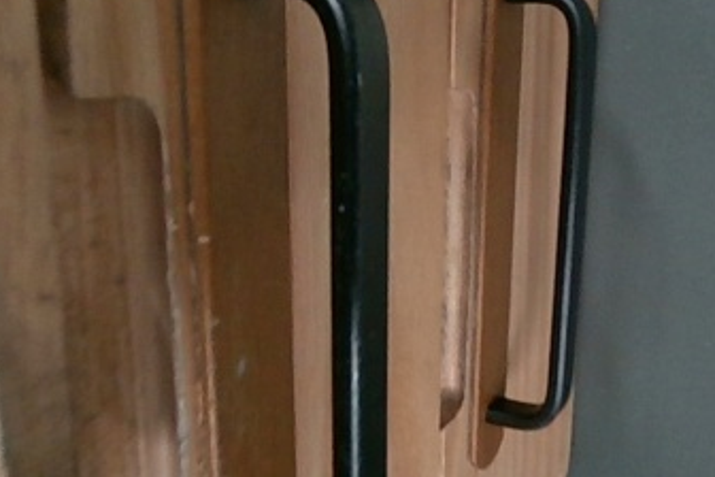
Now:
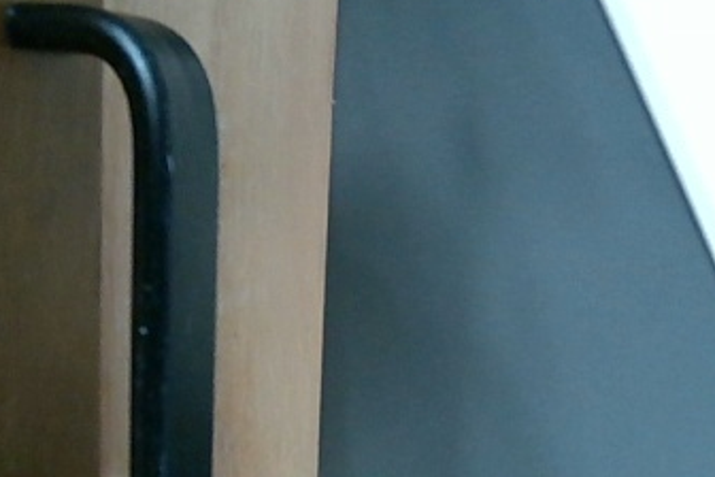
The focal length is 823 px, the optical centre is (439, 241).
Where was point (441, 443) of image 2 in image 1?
out of view
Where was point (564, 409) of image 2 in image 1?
out of view
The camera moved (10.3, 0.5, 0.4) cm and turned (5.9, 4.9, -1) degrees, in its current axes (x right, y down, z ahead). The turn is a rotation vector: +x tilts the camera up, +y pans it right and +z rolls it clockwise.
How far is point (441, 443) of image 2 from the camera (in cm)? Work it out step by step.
In image 1: out of view, so can't triangulate
Depth by eye ≈ 41.7 cm
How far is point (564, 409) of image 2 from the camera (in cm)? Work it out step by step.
In image 1: out of view, so can't triangulate
Depth by eye ≈ 39.0 cm
